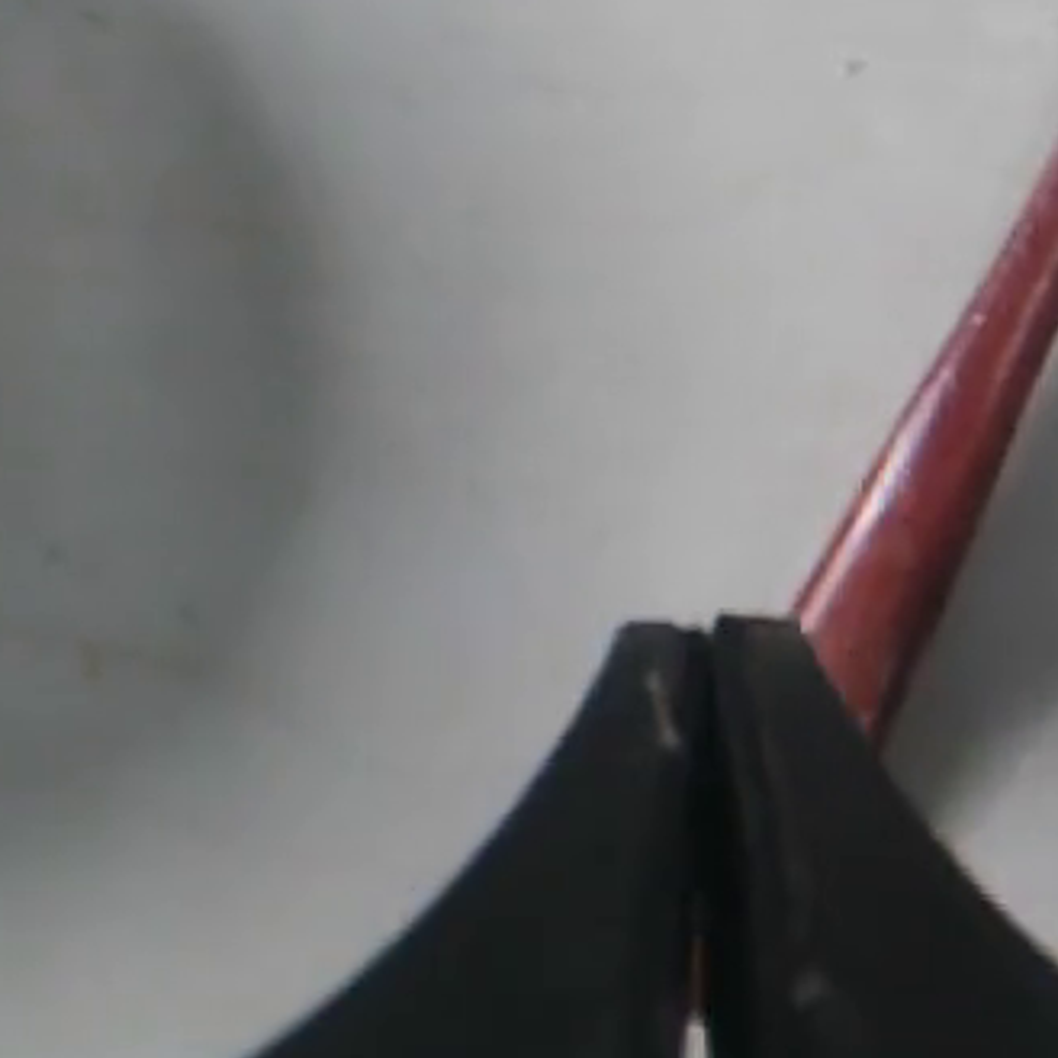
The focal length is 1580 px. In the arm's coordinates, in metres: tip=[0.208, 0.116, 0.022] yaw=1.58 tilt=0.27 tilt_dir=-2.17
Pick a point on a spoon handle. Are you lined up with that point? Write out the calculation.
Spoon handle: pixel (1046, 265)
Going straight down, the gripper lands at: (791, 567)
Offset right in the picture ~ 0.023 m
Offset up in the picture ~ 0.032 m
Picture right, in the arm's axes = (cos(yaw), sin(yaw)) = (cos(1.58), sin(1.58)) = (-0.009, 1.000)
Picture up, in the arm's axes = (-sin(yaw), cos(yaw)) = (-1.000, -0.009)
Move = offset right * picture right + offset up * picture up = 0.023 * (-0.009, 1.000) + 0.032 * (-1.000, -0.009) = (-0.032, 0.023) m
Goal = tip + move = (0.208, 0.116) + (-0.032, 0.023) = (0.176, 0.139) m
Distance to move = sqrt((-0.032)**2 + 0.023**2) = 0.039 m
Lined up (within 0.02 m)? 0.039 >= 0.02, so no
